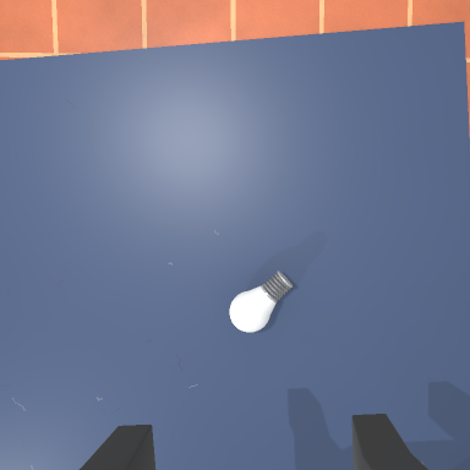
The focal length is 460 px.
The fingertips would draw even with the surface at (262,415) after a forward move of 166 mm.
For the fingertips to be even with the bulb, the arm must advance 146 mm.
In its own frame, the gripper should go toward the surface at (444,33) by 105 mm right and 164 mm up.
Along the camera's viewing axis, the surface at (257,58) is 280 mm out.
For the fingers to point right at the surface at (257,58), the wrist-cam view says move up.
From the lens, the surface at (444,33) is about 281 mm away.
